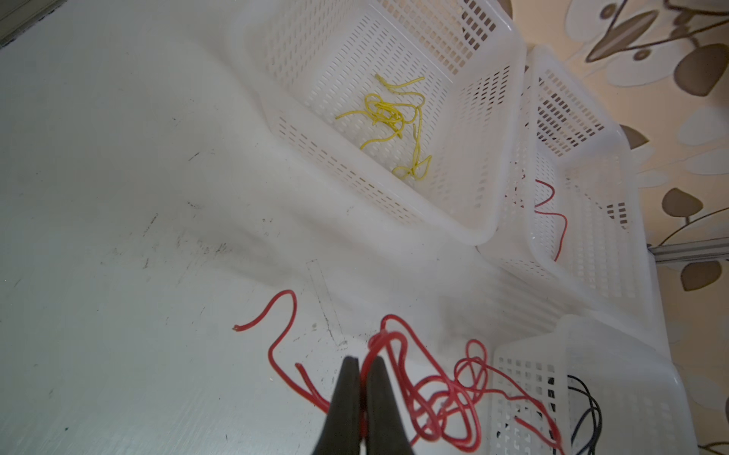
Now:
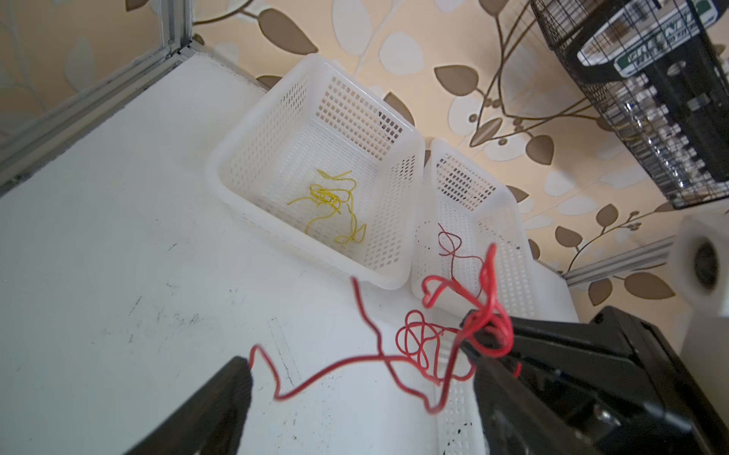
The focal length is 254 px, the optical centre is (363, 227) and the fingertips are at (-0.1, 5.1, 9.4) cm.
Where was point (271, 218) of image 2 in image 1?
[321, 125]
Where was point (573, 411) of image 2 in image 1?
out of view
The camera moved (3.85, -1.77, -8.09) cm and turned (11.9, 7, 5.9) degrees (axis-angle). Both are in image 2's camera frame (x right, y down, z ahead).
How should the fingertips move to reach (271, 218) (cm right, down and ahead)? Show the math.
Match in image 1: (321, 125)
Lens distortion: small, but non-square pixels can throw off triangulation
Depth ≈ 26.5 cm
Right of the camera = (x - centre x) * depth / focal length = (271 - 363) * 26.5 / 254 = -9.6 cm
Down from the camera = (y - centre y) * depth / focal length = (218 - 227) * 26.5 / 254 = -0.9 cm
From the fingertips = (right, down, depth) - fingertips = (-9.6, -0.9, 26.5) - (-0.1, 5.1, 9.4) = (-9.5, -6.0, 17.1) cm
Is that point where the fingertips would close? no
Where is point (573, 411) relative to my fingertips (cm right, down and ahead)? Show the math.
Match in image 1: out of view, so can't triangulate
Depth ≈ 13.2 cm
Right of the camera ≈ 10.9 cm
Down from the camera ≈ 9.0 cm
From the fingertips = (right, down, depth) - fingertips = (10.9, 9.0, 13.2) - (-0.1, 5.1, 9.4) = (11.0, 3.9, 3.8) cm
Is that point where the fingertips would close? no
